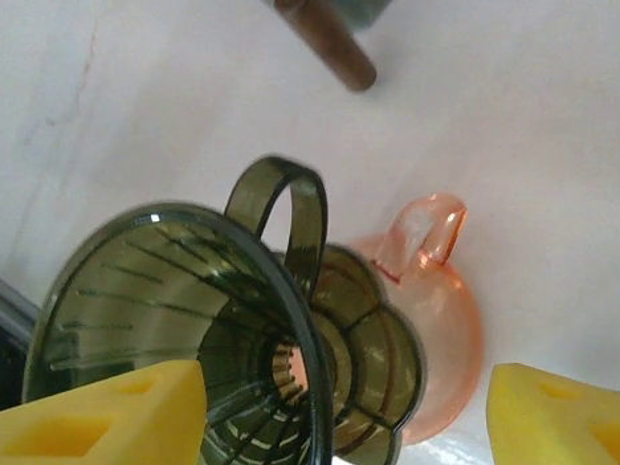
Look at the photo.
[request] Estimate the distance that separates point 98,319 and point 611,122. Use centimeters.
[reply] Approximately 22.9 cm.
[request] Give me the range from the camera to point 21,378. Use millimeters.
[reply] Maybe 410 mm.
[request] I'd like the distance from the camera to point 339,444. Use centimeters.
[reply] I'd say 18.9 cm.
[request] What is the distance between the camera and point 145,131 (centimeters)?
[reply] Roughly 38.4 cm.
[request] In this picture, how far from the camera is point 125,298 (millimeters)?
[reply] 171 mm or so.
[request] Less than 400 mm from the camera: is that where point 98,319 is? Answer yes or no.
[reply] Yes.
